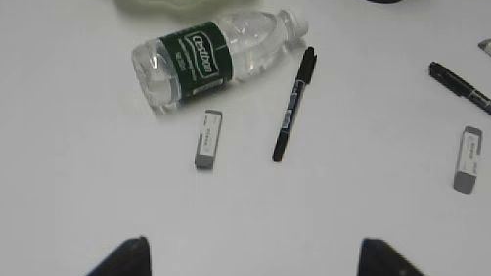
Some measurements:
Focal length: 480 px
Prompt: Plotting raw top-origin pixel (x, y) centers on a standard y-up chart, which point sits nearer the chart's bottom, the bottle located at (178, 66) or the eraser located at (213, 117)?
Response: The bottle

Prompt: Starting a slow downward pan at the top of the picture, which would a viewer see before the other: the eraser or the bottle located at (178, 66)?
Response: The bottle

